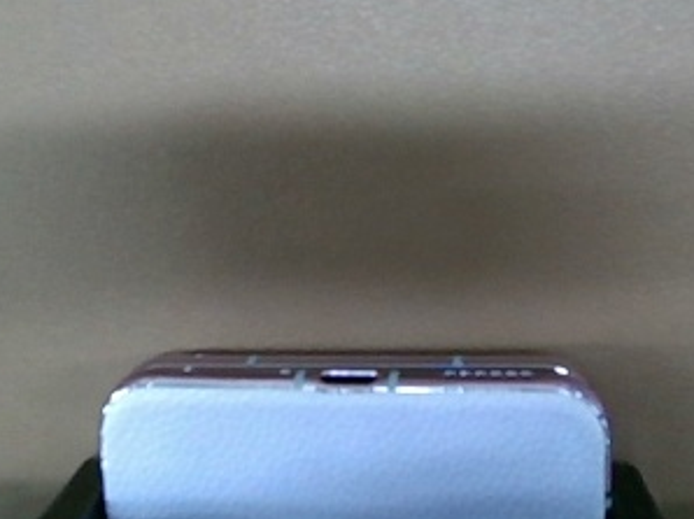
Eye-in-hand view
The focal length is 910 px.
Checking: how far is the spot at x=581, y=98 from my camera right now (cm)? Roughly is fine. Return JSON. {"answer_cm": 13}
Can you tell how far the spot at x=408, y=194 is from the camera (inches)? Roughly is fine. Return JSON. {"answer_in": 5}
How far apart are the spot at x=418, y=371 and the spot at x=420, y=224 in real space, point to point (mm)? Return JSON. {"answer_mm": 22}
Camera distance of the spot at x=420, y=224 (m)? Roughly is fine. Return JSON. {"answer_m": 0.14}
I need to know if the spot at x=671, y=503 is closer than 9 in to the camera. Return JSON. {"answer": true}
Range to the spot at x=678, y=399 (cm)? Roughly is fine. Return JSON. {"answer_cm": 14}
